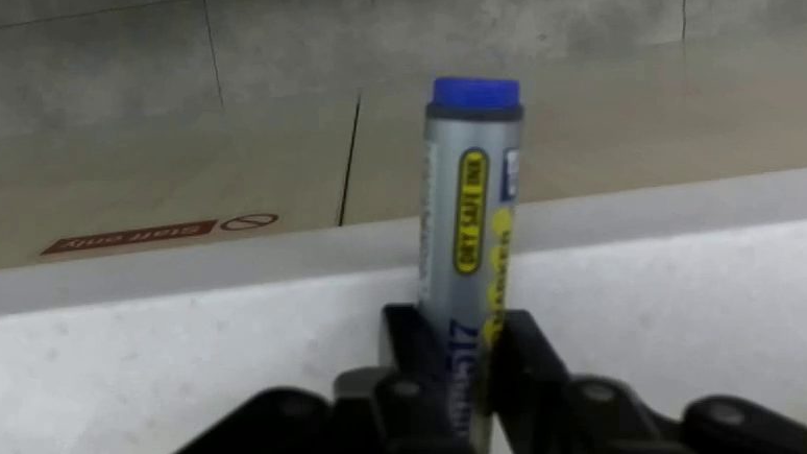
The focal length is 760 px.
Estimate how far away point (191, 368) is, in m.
0.19
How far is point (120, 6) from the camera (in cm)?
102.0
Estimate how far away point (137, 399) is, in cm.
19.1
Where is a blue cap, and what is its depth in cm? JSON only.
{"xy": [460, 91], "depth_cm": 14.5}
